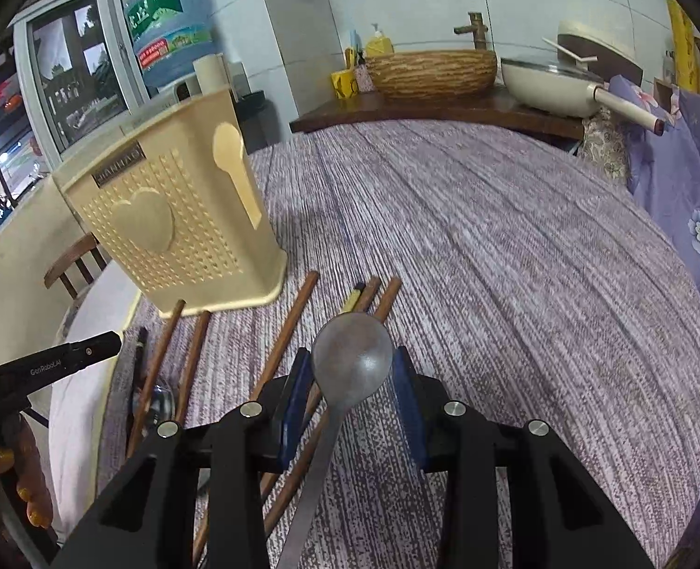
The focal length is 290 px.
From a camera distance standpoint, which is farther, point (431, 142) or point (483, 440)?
point (431, 142)

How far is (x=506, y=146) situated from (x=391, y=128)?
21.1 centimetres

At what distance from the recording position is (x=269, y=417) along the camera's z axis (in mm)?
76

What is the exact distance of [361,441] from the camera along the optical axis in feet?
0.43

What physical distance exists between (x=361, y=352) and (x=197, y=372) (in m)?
0.13

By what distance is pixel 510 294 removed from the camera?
0.17 m

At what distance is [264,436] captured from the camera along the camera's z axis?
7.0 centimetres

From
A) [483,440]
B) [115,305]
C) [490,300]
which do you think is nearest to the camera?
[483,440]

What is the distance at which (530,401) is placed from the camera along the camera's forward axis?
12.2 centimetres

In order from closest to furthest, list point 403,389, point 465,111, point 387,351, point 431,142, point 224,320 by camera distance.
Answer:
point 403,389 < point 387,351 < point 224,320 < point 431,142 < point 465,111

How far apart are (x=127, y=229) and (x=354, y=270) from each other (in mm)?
175

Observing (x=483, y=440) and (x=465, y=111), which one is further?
(x=465, y=111)

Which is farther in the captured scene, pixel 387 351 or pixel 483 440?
pixel 387 351

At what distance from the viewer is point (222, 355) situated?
0.19 meters

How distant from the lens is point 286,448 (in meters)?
0.07

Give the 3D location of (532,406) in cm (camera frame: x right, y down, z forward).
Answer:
(9.7, 6.5, 11.9)

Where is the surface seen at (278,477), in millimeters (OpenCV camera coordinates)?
(-38, 101, 122)

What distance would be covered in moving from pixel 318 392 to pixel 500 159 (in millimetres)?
351

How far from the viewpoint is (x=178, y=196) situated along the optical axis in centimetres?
14.1

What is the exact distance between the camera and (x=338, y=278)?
21.7 centimetres

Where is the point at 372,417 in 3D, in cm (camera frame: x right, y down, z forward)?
(1.2, 7.0, 13.9)

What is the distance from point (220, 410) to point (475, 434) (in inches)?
6.01

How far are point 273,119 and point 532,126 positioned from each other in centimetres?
76.2
